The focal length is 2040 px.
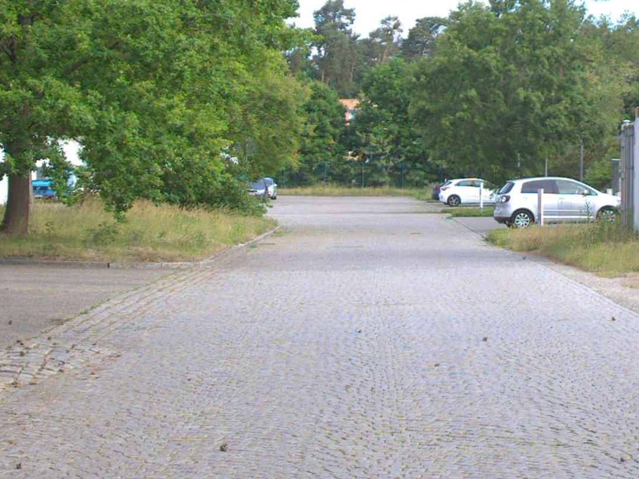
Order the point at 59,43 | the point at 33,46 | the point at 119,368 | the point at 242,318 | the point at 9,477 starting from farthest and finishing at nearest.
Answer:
the point at 33,46, the point at 59,43, the point at 242,318, the point at 119,368, the point at 9,477

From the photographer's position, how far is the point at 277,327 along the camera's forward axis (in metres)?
20.2

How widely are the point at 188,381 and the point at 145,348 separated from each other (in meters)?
2.93

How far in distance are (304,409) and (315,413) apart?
24 centimetres

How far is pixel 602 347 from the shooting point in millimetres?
17936

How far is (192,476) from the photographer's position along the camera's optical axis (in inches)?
410

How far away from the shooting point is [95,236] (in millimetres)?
38278

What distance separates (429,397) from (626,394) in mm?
1407

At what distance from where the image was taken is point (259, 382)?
1511 cm

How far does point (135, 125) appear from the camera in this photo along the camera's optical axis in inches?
1353

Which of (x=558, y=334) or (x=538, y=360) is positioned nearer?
(x=538, y=360)

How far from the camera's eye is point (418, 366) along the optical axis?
16266 millimetres

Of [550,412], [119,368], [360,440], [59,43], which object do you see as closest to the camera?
[360,440]

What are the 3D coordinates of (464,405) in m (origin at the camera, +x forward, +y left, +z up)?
(13.54, -0.96, -1.10)

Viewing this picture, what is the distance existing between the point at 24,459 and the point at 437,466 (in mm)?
2237

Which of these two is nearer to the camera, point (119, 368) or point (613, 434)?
point (613, 434)

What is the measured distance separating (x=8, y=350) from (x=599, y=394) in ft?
17.2

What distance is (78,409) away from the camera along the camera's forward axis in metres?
13.3

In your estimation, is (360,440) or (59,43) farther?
(59,43)

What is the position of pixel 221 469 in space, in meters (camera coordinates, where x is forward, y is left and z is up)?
(10.57, 0.50, -1.18)

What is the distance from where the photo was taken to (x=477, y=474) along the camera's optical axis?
412 inches

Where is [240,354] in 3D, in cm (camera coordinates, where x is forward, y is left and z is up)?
(1753, 68, -98)

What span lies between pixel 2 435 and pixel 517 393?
12.6ft
